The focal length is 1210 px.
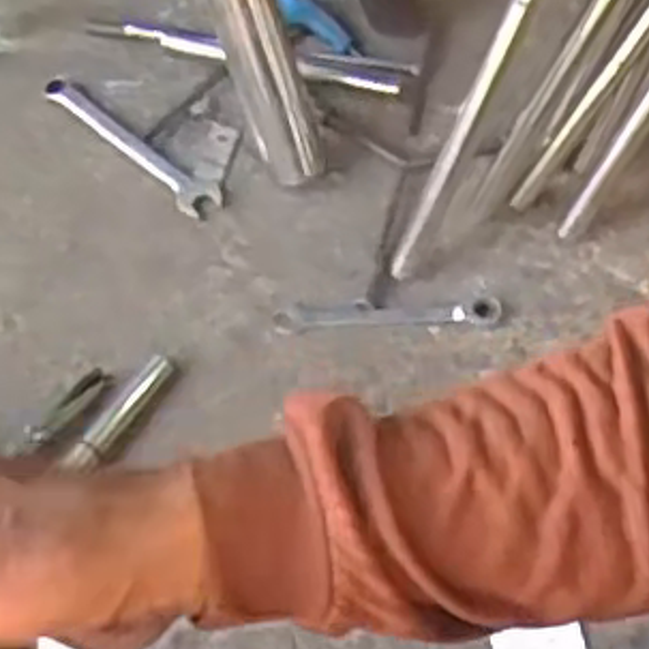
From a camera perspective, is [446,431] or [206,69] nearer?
[446,431]

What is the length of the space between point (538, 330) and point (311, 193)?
0.689ft

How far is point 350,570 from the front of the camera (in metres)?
0.392

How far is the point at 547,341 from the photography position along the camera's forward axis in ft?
2.853

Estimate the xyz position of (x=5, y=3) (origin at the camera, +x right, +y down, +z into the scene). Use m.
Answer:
(-0.286, -0.289, 1.088)

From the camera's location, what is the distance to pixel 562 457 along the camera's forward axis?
39.7cm

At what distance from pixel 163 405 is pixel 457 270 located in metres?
0.239

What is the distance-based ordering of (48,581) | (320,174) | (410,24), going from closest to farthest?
(48,581), (320,174), (410,24)

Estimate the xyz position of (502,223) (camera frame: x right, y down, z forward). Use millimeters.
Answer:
(136, -77, 918)

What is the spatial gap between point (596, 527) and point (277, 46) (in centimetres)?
58.4

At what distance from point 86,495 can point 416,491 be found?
10.3 centimetres

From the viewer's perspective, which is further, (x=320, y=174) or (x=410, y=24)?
(x=410, y=24)

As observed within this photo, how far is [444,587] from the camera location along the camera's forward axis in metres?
0.403

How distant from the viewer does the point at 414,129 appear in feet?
3.307

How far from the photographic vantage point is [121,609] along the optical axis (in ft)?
1.281

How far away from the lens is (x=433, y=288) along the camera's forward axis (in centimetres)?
90.4

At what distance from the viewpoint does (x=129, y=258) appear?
3.080ft

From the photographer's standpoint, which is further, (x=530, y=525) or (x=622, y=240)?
(x=622, y=240)

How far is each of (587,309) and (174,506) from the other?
555 mm

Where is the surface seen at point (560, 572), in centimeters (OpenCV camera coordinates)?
(7.9, 8.2, 40.8)

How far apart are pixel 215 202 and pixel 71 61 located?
205mm

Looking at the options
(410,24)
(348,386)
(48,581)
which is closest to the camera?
(48,581)

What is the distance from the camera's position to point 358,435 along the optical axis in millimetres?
392
